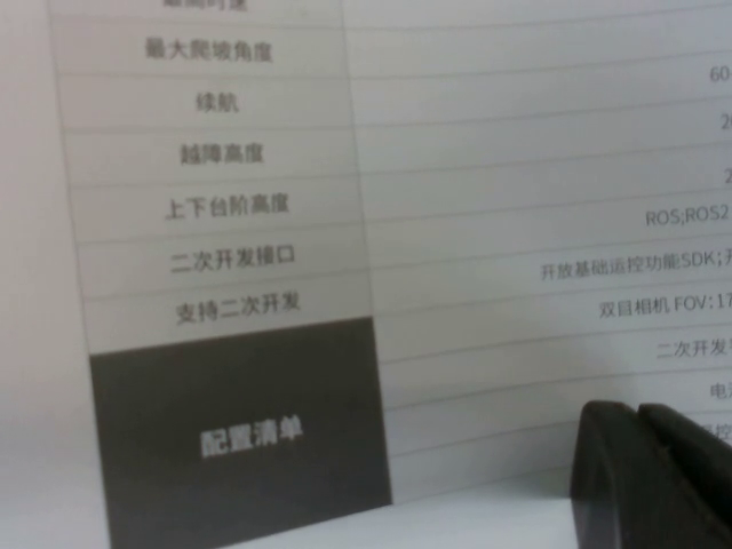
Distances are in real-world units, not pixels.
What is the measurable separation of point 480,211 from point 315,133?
0.117 feet

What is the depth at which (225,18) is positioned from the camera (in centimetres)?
12.4

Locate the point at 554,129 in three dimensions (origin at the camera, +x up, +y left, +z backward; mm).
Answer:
(31, -38, -138)

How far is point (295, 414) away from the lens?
12.6 centimetres

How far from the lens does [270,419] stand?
125mm

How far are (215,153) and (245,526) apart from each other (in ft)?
0.217

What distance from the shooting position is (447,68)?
0.440 feet

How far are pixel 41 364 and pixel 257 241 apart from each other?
0.136ft

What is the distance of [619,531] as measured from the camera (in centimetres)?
7.7

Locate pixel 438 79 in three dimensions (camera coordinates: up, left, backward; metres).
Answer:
(0.039, -0.015, -0.134)

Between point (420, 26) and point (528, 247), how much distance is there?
0.048m

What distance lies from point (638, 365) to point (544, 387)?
0.020m

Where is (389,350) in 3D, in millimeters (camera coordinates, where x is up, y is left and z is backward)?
(-13, -5, -132)

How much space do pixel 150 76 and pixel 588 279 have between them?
0.300 feet

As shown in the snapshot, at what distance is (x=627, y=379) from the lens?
0.141 m

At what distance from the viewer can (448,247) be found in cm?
13.4

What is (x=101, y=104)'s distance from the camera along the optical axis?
0.119 m

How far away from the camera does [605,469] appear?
9.3 centimetres
